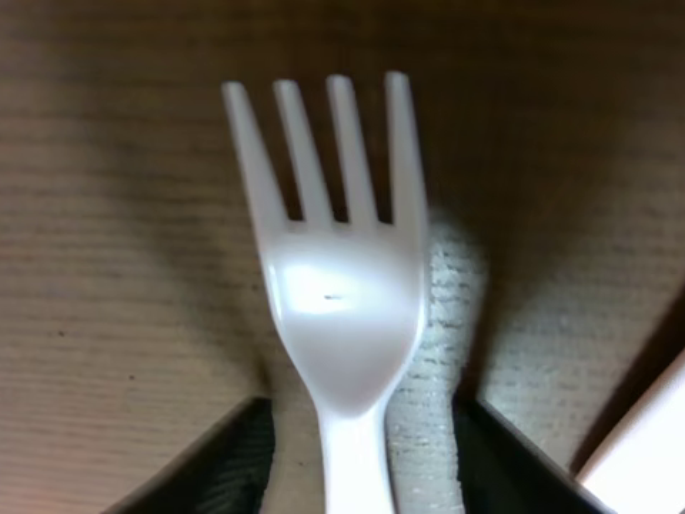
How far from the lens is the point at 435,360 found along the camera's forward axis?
0.08 m

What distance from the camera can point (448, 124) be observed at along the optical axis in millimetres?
57

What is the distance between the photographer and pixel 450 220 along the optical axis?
66 millimetres

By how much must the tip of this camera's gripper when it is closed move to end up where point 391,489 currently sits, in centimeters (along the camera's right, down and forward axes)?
(1.0, 2.2, 1.6)

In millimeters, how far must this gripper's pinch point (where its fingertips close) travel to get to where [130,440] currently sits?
56

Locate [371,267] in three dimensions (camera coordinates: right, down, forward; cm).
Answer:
(0.4, 0.2, 6.8)

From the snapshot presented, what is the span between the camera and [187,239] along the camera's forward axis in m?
0.07

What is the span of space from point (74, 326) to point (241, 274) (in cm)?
3.7

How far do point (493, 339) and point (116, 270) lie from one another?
0.212 feet

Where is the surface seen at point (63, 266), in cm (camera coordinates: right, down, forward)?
(-4.6, 0.2, 7.8)

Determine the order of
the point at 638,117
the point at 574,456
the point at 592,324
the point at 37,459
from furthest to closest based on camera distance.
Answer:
the point at 37,459
the point at 574,456
the point at 592,324
the point at 638,117

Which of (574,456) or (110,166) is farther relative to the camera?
(574,456)

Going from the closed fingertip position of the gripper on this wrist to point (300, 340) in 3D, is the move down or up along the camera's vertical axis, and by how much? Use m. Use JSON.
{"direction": "up", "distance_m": 0.020}

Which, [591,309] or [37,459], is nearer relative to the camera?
[591,309]

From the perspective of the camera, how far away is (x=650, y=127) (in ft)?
0.18

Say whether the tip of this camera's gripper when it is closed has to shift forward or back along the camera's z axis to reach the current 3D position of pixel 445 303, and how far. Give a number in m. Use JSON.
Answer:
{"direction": "back", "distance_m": 0.020}

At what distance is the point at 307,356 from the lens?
7.8 centimetres

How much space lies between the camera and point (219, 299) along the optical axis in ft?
0.26

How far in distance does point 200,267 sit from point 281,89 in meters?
0.03

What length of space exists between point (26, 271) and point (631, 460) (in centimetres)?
12.1

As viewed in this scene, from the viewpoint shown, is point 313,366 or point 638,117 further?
point 313,366

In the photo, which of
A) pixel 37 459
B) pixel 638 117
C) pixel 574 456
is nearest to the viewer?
pixel 638 117

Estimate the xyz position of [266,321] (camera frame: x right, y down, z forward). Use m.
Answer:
(-0.013, 0.011, 0.082)

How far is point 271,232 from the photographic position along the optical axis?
0.07 m

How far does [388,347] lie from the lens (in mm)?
76

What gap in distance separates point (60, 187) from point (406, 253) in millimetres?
51

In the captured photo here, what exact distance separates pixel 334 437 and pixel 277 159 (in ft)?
0.19
